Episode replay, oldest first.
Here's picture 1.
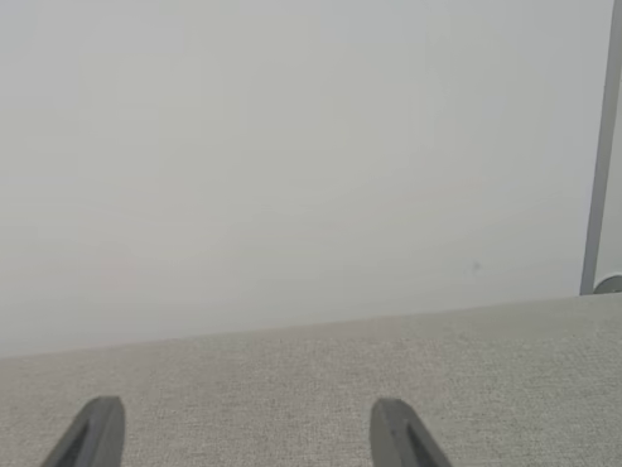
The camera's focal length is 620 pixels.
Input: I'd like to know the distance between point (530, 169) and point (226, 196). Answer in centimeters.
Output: The Euclidean distance from point (530, 169) to point (226, 196) measures 27.0 cm.
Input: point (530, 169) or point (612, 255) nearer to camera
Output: Depth-wise, of point (530, 169) and point (612, 255), the nearer is point (530, 169).
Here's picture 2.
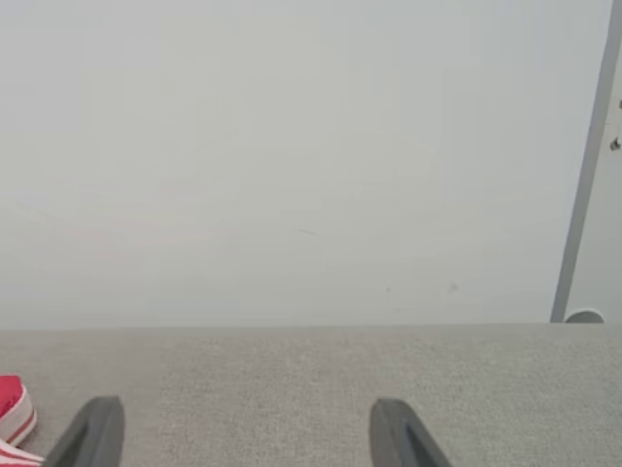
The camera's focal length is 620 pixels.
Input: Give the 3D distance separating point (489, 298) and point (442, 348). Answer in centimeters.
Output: Between point (489, 298) and point (442, 348), the distance is 22.6 cm.
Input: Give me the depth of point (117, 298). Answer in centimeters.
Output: From the viewpoint of this photo, point (117, 298) is 62.4 cm away.
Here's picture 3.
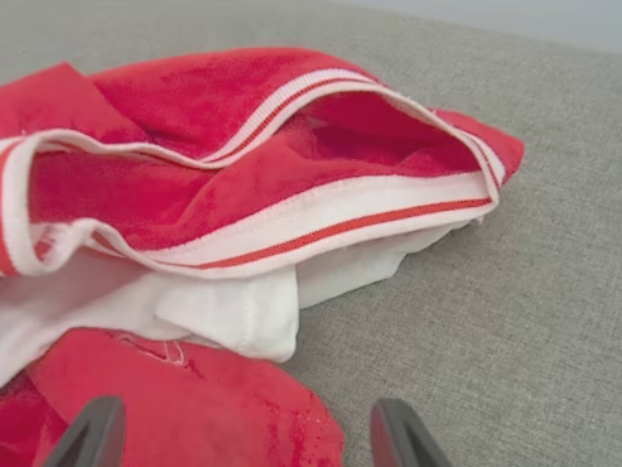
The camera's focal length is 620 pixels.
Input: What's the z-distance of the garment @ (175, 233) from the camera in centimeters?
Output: Measured from the camera, the garment @ (175, 233) is 17.6 cm away.
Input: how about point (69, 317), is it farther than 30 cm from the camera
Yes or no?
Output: no
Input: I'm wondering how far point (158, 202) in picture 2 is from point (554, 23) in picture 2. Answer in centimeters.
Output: The straight-line distance between point (554, 23) in picture 2 and point (158, 202) in picture 2 is 37.1 cm.
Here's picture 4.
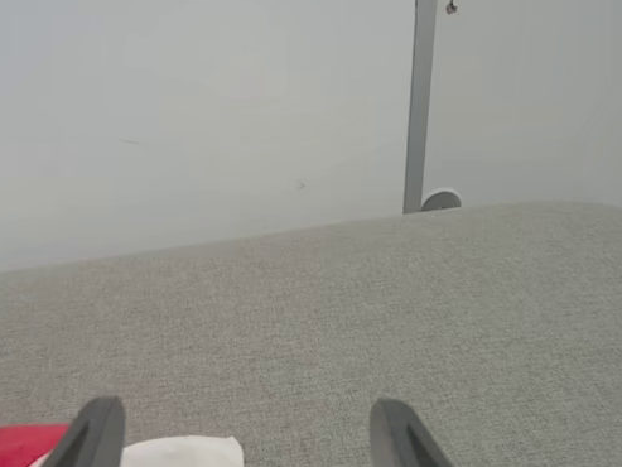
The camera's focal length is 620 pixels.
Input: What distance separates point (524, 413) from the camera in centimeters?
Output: Point (524, 413) sits 27.2 cm from the camera.
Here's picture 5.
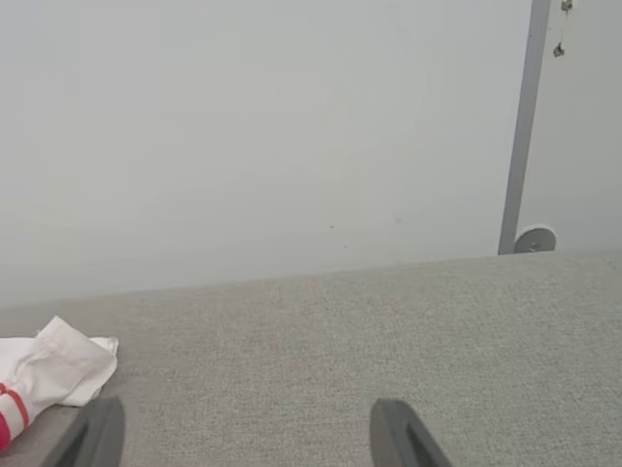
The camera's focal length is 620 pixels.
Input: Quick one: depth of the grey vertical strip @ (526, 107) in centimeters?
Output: Judging by eye, the grey vertical strip @ (526, 107) is 61.1 cm from the camera.
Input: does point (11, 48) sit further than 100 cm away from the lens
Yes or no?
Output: no
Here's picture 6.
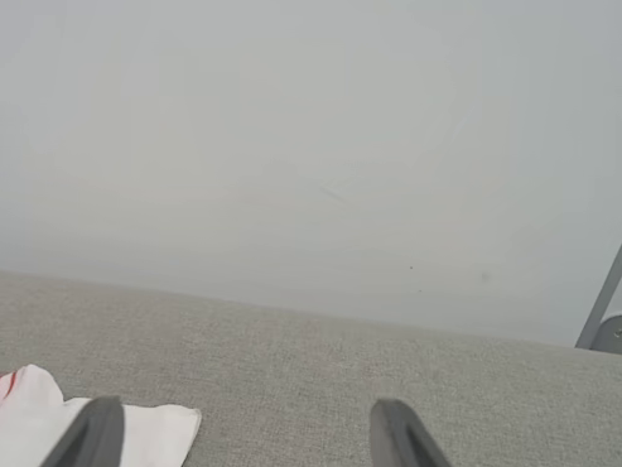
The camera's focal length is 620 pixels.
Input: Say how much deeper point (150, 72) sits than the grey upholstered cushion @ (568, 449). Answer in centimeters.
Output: Depth-wise, point (150, 72) exceeds the grey upholstered cushion @ (568, 449) by 17.3 cm.
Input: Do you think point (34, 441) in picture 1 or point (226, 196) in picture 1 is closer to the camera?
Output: Comparing point (34, 441) in picture 1 and point (226, 196) in picture 1, the smaller distance from the camera belongs to point (34, 441) in picture 1.
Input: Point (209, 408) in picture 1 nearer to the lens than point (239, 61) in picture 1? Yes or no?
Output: yes
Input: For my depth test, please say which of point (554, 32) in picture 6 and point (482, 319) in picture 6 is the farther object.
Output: Comparing how far point (554, 32) in picture 6 and point (482, 319) in picture 6 are from the camera, the farther is point (482, 319) in picture 6.
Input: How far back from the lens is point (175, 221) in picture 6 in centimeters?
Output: Looking through the camera, point (175, 221) in picture 6 is about 57.4 cm away.
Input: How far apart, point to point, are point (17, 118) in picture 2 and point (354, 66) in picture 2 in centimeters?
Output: Measured point to point, point (17, 118) in picture 2 and point (354, 66) in picture 2 are 30.6 cm apart.
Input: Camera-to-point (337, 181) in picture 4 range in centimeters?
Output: Seen from the camera, point (337, 181) in picture 4 lies at a depth of 59.4 cm.
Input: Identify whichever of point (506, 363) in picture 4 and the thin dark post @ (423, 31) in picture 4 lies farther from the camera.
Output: Of point (506, 363) in picture 4 and the thin dark post @ (423, 31) in picture 4, the camera is farther from the thin dark post @ (423, 31) in picture 4.
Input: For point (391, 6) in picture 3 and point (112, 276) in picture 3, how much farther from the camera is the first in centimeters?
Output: Along the optical axis, point (391, 6) in picture 3 is offset behind point (112, 276) in picture 3 by 40.6 cm.
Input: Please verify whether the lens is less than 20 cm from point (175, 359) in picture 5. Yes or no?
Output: no
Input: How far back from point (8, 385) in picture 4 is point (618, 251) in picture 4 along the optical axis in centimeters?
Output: With point (8, 385) in picture 4 set to zero depth, point (618, 251) in picture 4 sits at 11.0 cm.
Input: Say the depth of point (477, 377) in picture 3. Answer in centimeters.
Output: The z-distance from the camera to point (477, 377) in picture 3 is 20.9 cm.
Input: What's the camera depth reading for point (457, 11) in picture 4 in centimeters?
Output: The camera is separated from point (457, 11) in picture 4 by 62.7 cm.
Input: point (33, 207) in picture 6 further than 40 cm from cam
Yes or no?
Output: yes
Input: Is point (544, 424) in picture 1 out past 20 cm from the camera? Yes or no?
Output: yes
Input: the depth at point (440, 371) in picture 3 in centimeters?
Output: The distance from the camera to point (440, 371) in picture 3 is 21.1 cm.
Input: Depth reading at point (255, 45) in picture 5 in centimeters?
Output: Judging by eye, point (255, 45) in picture 5 is 52.7 cm from the camera.
